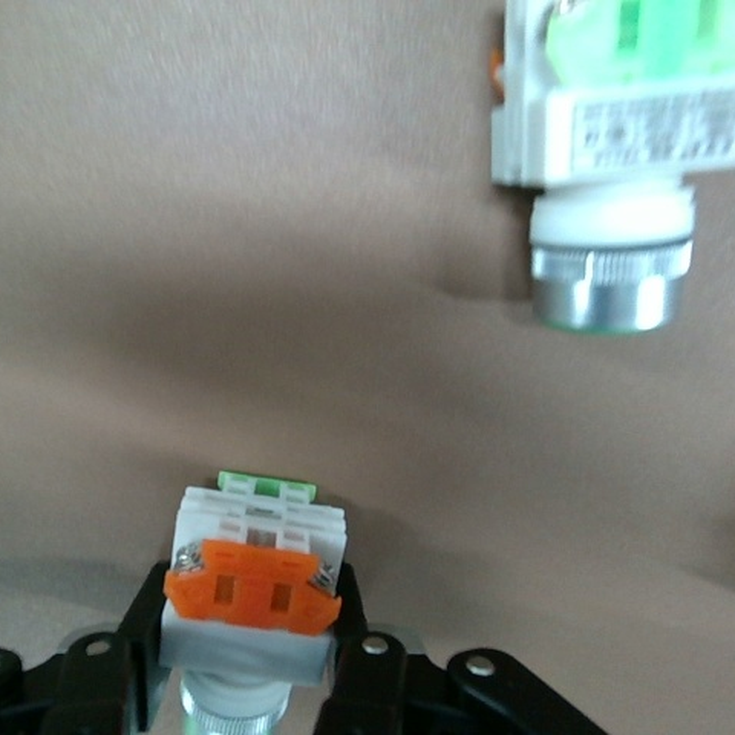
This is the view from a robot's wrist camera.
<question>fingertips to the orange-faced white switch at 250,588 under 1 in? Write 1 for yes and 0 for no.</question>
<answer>0</answer>
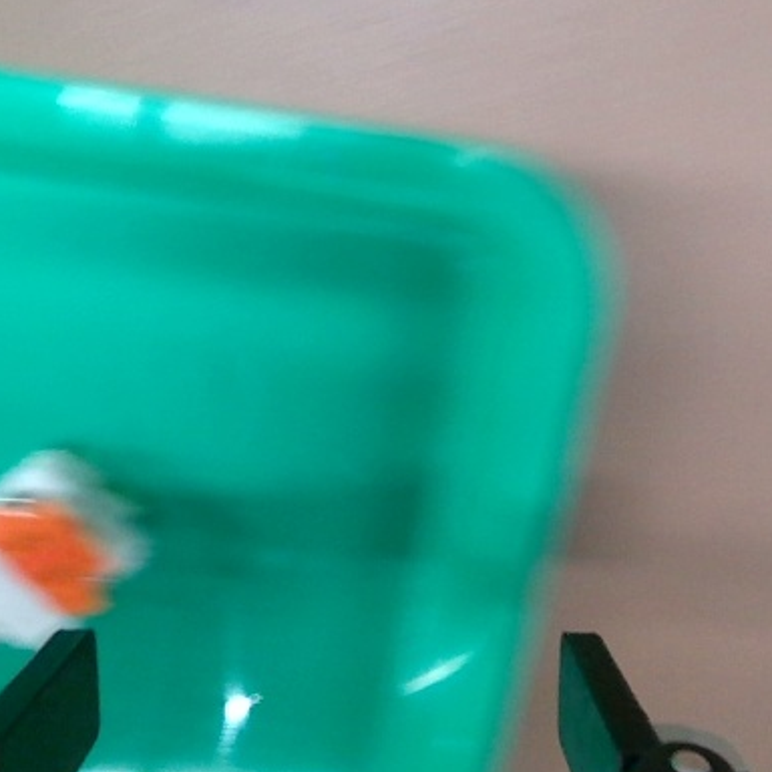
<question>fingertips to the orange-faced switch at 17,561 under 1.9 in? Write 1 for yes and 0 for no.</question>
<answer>0</answer>
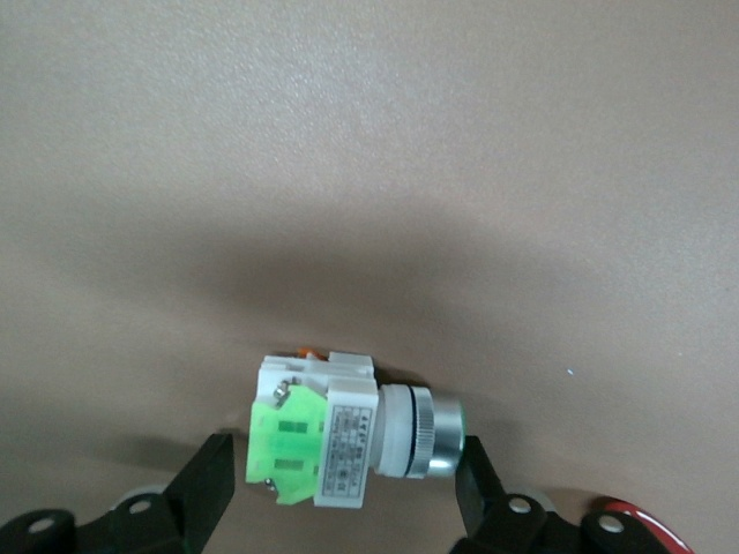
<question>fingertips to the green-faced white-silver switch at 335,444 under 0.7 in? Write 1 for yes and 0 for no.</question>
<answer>0</answer>
